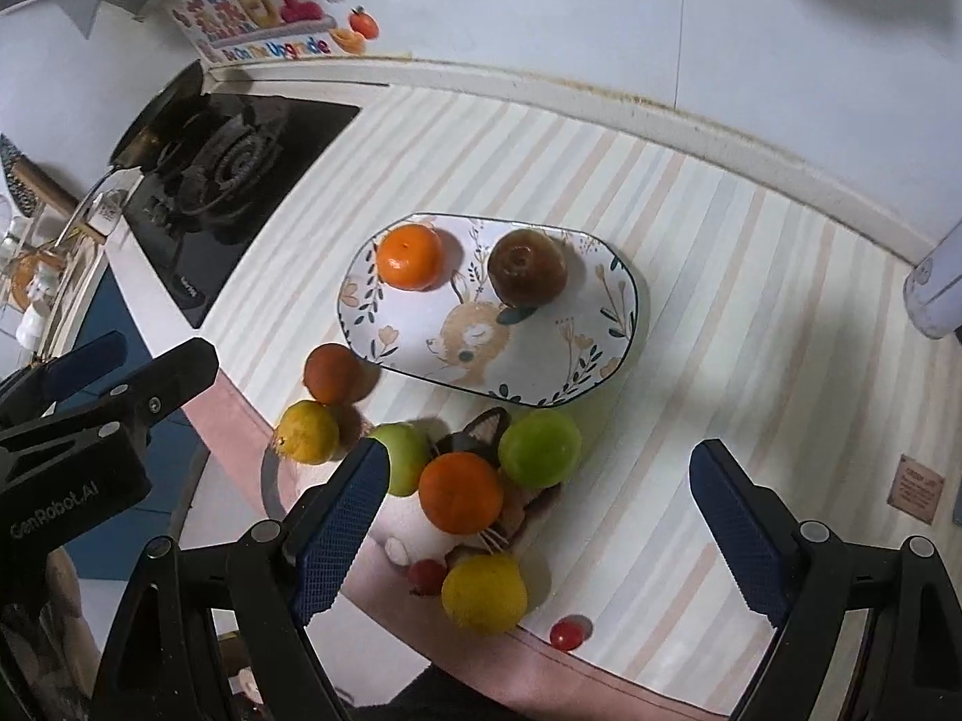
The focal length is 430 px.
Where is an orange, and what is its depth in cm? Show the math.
Location: (409, 256)
Opposite edges: (409, 223), (409, 290)
Size in the image = 290 - 223 = 67 px
True size: about 5.9 cm
Distance from the camera = focal length * true size / size in the image = 430 * 5.9 / 67 = 37.9 cm
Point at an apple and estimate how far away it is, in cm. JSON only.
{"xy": [409, 448], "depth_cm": 30.1}
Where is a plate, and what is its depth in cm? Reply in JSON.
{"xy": [451, 334], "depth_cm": 36.8}
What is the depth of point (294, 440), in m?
0.306
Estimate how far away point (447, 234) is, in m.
0.395
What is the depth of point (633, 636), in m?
0.261
